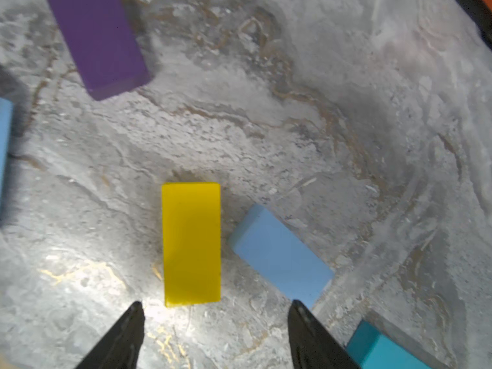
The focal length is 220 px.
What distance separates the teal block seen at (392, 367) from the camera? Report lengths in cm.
Somewhere near 14.5 centimetres.
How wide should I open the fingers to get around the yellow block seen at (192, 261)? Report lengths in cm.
2.9 centimetres, roughly.
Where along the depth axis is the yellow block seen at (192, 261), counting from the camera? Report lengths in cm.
It's roughly 11.2 centimetres from the lens.
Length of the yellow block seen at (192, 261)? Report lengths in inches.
My estimate is 2.3 inches.
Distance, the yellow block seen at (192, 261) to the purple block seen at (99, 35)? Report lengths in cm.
It's about 10.7 centimetres.
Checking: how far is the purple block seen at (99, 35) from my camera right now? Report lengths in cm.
Close to 9.8 centimetres.
